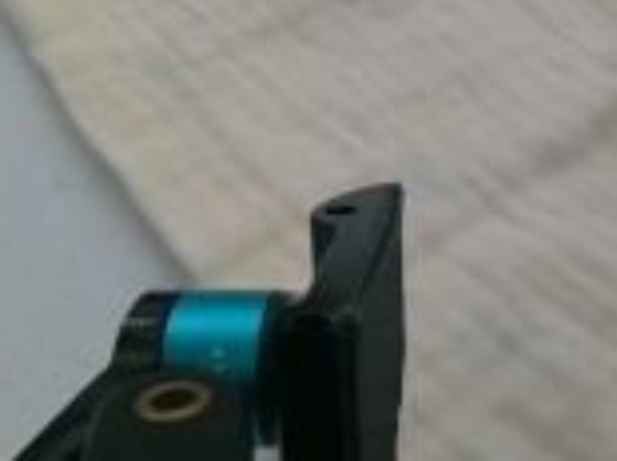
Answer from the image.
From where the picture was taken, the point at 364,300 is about 7.9 cm away.
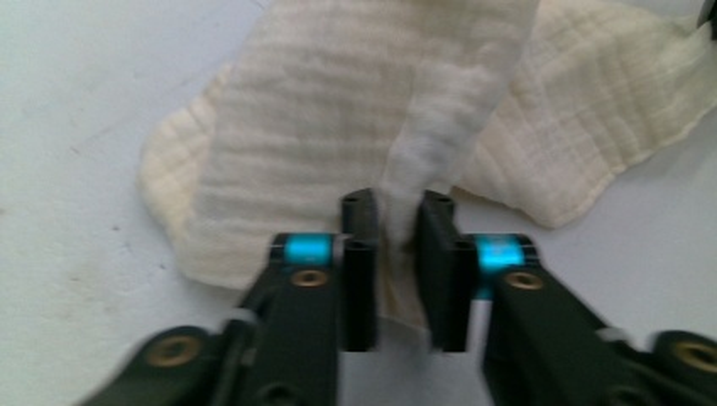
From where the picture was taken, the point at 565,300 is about 6.3 cm away.
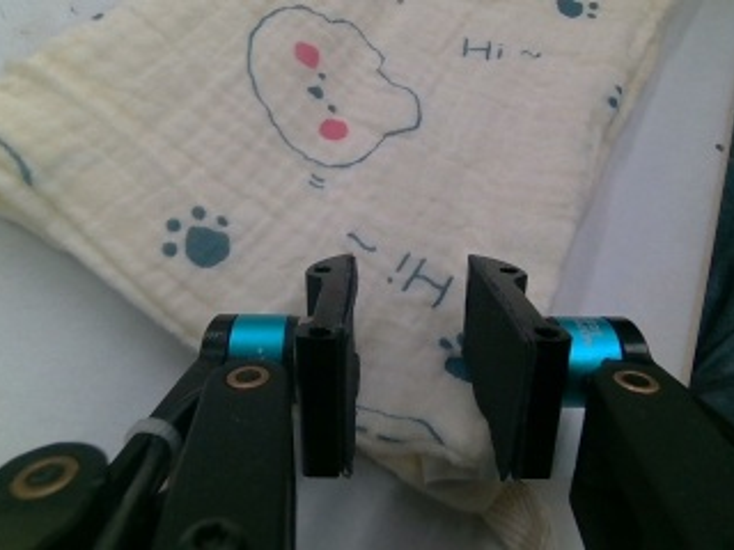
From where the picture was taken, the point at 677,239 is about 14.2 cm away.
